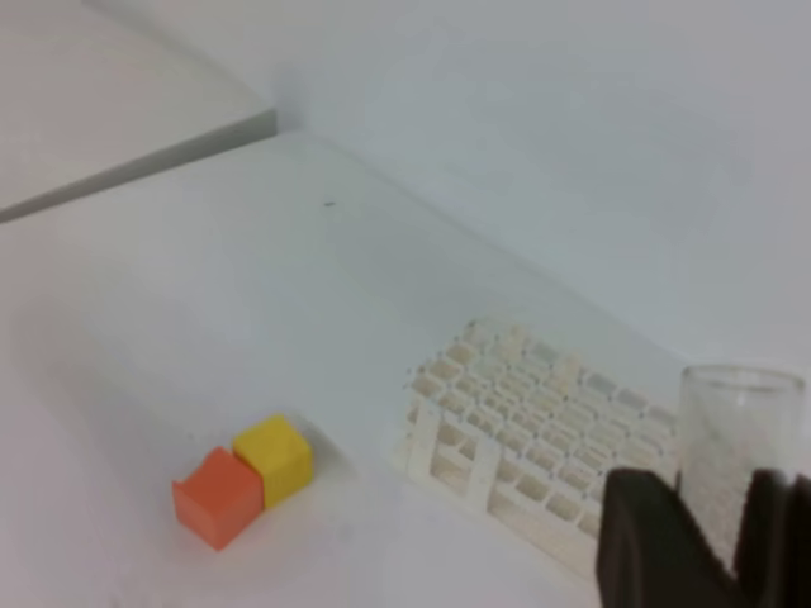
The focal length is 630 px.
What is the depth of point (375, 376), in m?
0.538
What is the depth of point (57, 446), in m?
0.472
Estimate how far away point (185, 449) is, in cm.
47.3
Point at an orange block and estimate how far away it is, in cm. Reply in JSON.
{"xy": [221, 499], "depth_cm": 40.3}
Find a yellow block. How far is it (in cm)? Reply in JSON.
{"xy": [271, 446], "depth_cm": 43.8}
